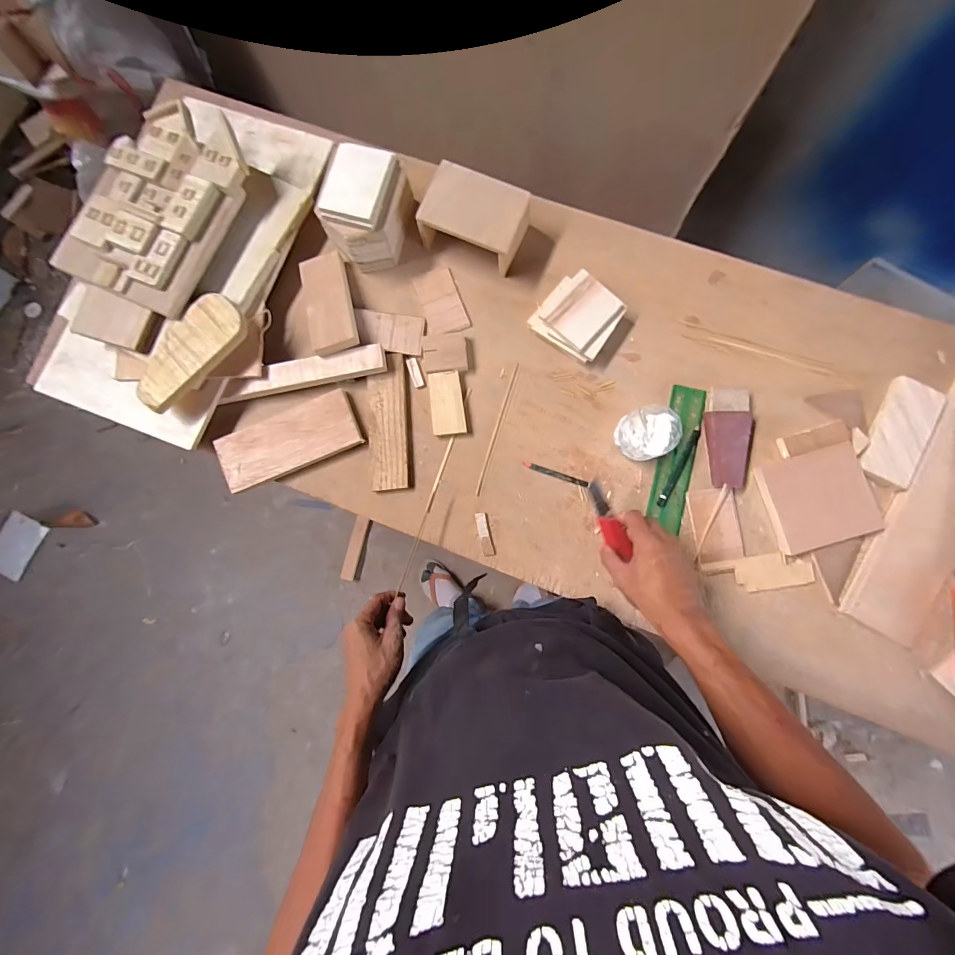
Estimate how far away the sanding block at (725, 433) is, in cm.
55.8
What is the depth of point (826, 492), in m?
0.539
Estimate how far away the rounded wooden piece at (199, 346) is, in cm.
55.9
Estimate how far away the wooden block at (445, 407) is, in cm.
59.1
